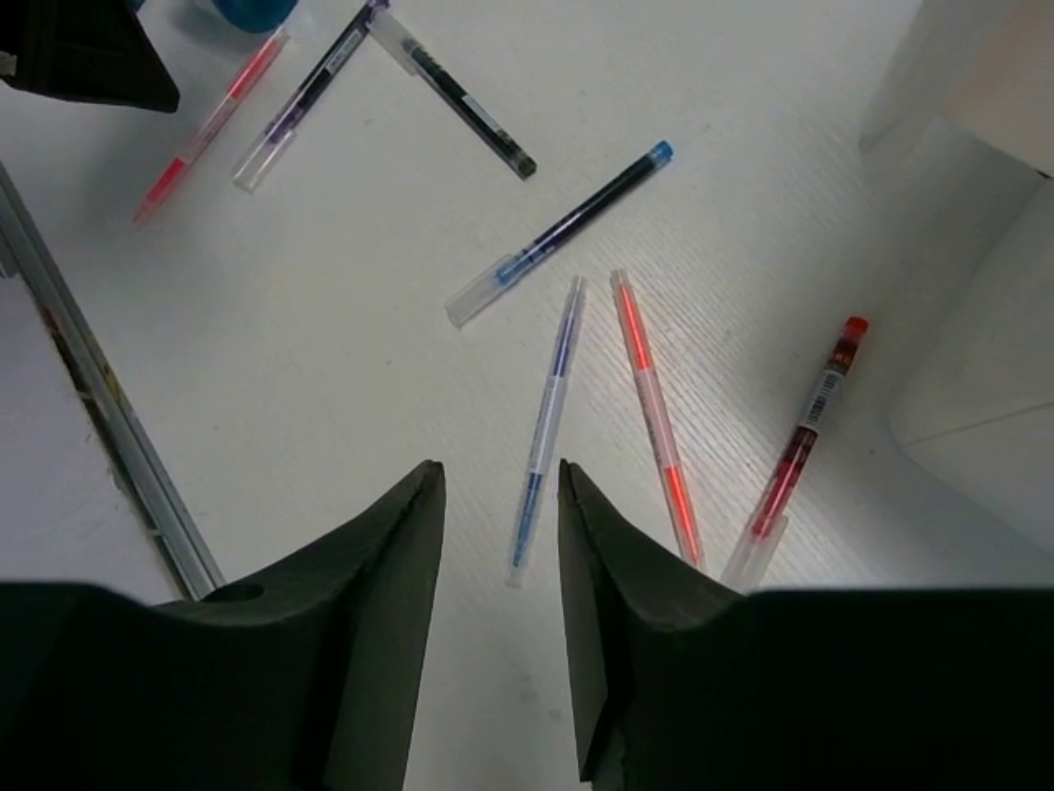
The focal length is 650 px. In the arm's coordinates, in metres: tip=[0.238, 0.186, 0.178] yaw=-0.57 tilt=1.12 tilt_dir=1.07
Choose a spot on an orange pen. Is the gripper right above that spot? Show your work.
Orange pen: at (664, 445)
Where the gripper would land: (568, 516)
Gap right in the picture ≈ 0.047 m
Gap up in the picture ≈ 0.031 m
Picture right, in the arm's axes = (cos(yaw), sin(yaw)) = (cos(-0.57), sin(-0.57)) = (0.842, -0.540)
Picture up, in the arm's axes = (-sin(yaw), cos(yaw)) = (0.540, 0.842)
Move = gap right × picture right + gap up × picture up = 0.047 × (0.842, -0.540) + 0.031 × (0.540, 0.842) = (0.056, 0.001) m
Goal = tip + move = (0.238, 0.186) + (0.056, 0.001) = (0.294, 0.187) m
Distance to move = √(0.056² + 0.001²) = 0.056 m
Lined up (within 0.02 m)? 0.056 ≥ 0.02, so no
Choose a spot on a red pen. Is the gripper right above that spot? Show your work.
Red pen: at (766, 526)
Where the gripper would land: (568, 516)
Gap right in the picture ≈ 0.090 m
Gap up in the picture ≈ -0.005 m
Picture right, in the arm's axes = (cos(yaw), sin(yaw)) = (cos(-0.57), sin(-0.57)) = (0.842, -0.540)
Picture up, in the arm's axes = (-sin(yaw), cos(yaw)) = (0.540, 0.842)
Move = gap right × picture right + gap up × picture up = 0.090 × (0.842, -0.540) + (-0.005) × (0.540, 0.842) = (0.073, -0.053) m
Goal = tip + move = (0.238, 0.186) + (0.073, -0.053) = (0.311, 0.133) m
Distance to move = √(0.073² + (-0.053)²) = 0.090 m
Lined up (within 0.02 m)? 0.090 ≥ 0.02, so no
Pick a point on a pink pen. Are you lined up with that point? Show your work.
Pink pen: at (265, 56)
Where the gripper would land: (568, 516)
Gap right in the picture ≈ -0.178 m
Gap up in the picture ≈ 0.273 m
Picture right, in the arm's axes = (cos(yaw), sin(yaw)) = (cos(-0.57), sin(-0.57)) = (0.842, -0.540)
Picture up, in the arm's axes = (-sin(yaw), cos(yaw)) = (0.540, 0.842)
Move = gap right × picture right + gap up × picture up = -0.178 × (0.842, -0.540) + 0.273 × (0.540, 0.842) = (-0.002, 0.326) m
Goal = tip + move = (0.238, 0.186) + (-0.002, 0.326) = (0.236, 0.512) m
Distance to move = √((-0.002)² + 0.326²) = 0.326 m
Lined up (within 0.02 m)? 0.326 ≥ 0.02, so no
